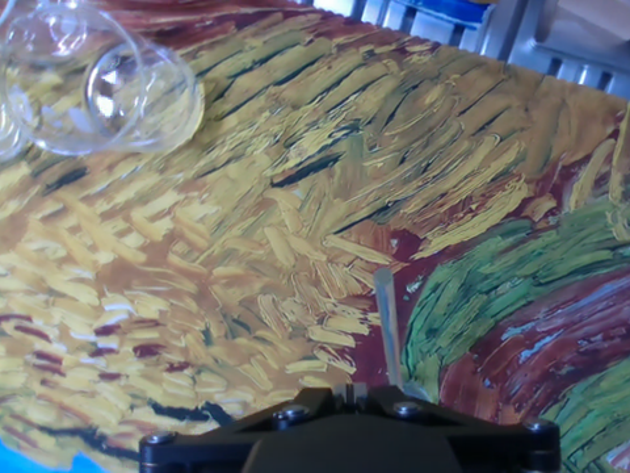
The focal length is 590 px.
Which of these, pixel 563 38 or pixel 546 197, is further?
pixel 546 197

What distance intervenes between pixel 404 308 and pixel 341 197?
0.104m

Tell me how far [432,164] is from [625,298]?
0.612ft

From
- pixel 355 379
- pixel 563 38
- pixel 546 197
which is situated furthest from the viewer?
pixel 355 379

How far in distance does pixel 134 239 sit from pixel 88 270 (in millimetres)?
48

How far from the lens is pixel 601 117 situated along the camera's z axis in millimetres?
443

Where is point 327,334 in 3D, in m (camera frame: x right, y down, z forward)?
(0.011, 0.081, 0.495)

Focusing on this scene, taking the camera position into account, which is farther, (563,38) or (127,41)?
(127,41)

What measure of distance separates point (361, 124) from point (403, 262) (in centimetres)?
11.6

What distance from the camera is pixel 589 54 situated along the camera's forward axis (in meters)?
0.427

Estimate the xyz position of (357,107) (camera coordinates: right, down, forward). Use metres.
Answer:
(0.034, -0.103, 0.468)

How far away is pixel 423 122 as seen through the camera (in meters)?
0.463

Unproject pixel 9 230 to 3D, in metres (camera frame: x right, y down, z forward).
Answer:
(-0.255, -0.005, 0.521)

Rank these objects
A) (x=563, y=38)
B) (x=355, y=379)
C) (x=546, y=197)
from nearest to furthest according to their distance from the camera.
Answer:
(x=563, y=38)
(x=546, y=197)
(x=355, y=379)

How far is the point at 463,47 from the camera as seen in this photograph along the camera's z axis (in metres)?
0.453

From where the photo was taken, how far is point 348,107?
18.46 inches

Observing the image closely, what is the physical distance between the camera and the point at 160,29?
480mm

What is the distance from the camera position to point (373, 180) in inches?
18.64

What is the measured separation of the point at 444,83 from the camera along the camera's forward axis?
45.7 centimetres

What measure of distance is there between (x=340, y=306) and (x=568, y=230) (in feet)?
0.634

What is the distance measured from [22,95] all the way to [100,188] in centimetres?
9.3

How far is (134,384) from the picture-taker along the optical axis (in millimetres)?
524

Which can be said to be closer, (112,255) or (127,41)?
(127,41)
